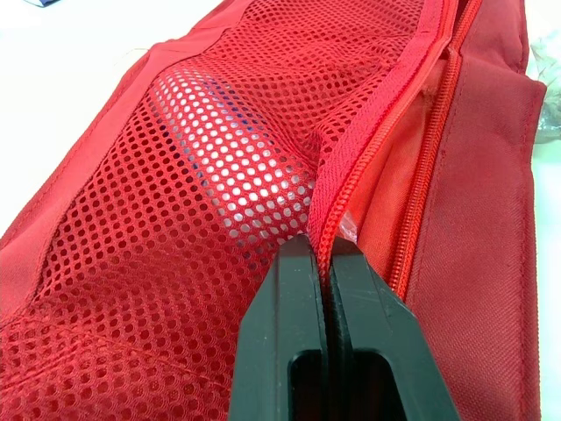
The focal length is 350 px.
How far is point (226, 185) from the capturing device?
116 mm

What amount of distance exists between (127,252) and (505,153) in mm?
138

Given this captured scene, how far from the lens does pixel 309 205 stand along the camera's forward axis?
0.344 ft

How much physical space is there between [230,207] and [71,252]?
60 millimetres

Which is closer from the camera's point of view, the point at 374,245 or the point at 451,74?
the point at 374,245

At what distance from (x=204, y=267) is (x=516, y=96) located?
13.4 cm

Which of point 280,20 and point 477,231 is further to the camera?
point 280,20

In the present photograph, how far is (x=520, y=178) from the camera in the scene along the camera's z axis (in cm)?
11.8

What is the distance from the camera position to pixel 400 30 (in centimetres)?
15.5

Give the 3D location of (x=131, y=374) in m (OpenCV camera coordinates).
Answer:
(-0.041, 0.044, 0.092)

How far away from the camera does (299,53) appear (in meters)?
0.152

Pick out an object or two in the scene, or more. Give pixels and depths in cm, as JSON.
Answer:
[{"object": "pale tube", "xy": [237, 167], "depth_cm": 11.8}]

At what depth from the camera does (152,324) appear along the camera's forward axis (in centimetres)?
10.0

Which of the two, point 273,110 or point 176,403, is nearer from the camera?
point 176,403

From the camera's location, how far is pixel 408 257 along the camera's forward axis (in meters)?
0.099

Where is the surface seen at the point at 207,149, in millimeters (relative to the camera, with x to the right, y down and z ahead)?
(-27, -22, 124)

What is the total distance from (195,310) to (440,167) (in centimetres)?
9.1

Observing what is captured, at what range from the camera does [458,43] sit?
0.464 ft
